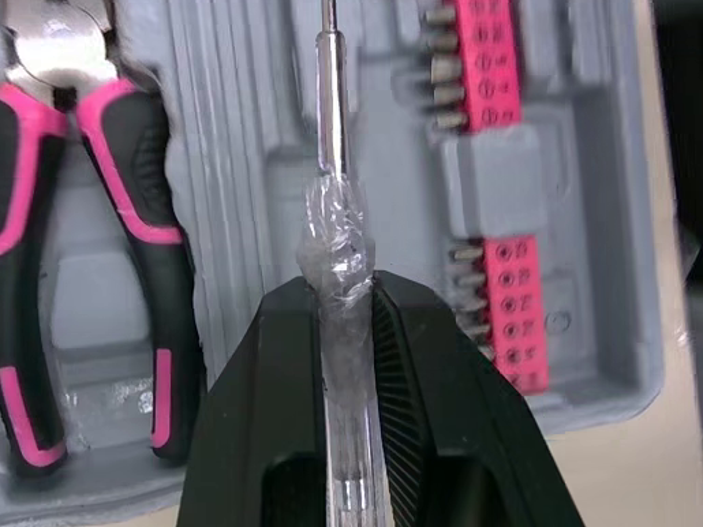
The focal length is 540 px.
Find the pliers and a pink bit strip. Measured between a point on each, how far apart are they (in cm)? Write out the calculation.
Pliers: at (59, 4), depth ≈ 13.9 cm
Pink bit strip: at (40, 120), depth ≈ 13.2 cm
Offset in the image plane ≈ 3.2 cm
Depth offset = 13.9 - 13.2 = 0.7 cm
Straight-line distance = sqrt(offset in the image plane^2 + depth offset^2) = sqrt(3.2^2 + 0.7^2) = 3.3 cm
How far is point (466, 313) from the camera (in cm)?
15.6
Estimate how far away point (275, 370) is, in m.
0.07
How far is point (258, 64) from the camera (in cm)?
14.6
